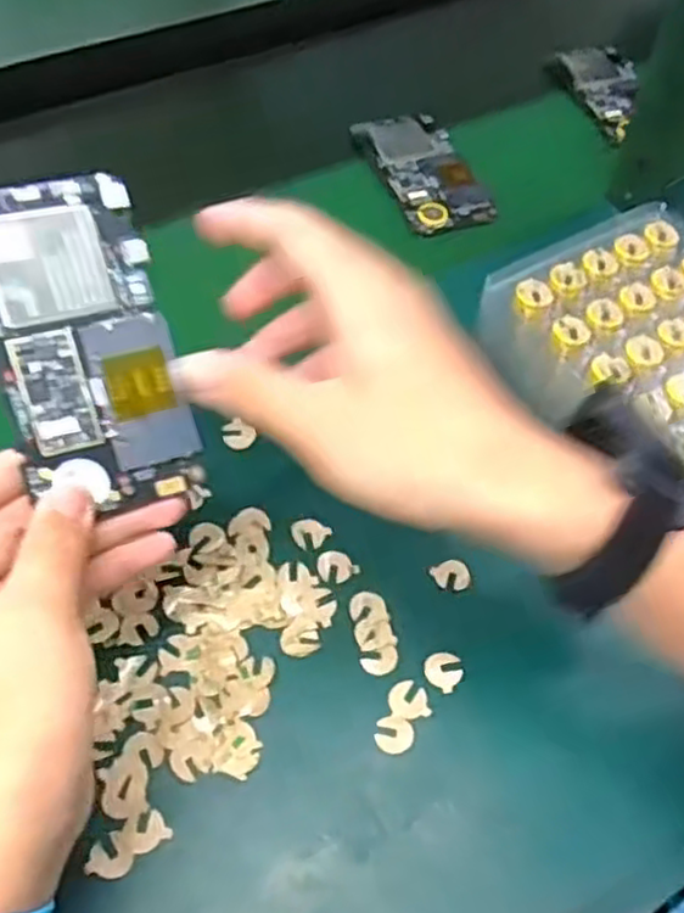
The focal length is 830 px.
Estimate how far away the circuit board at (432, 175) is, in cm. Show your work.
Edges: (351, 126), (496, 217)
True span ~ 12.3 cm
Apparent span = sqrt((496 - 351)**2 + (217 - 126)**2) = 171 px
Depth = focal length * true span / apparent span = 830 * 12.3 / 171 = 59.7 cm
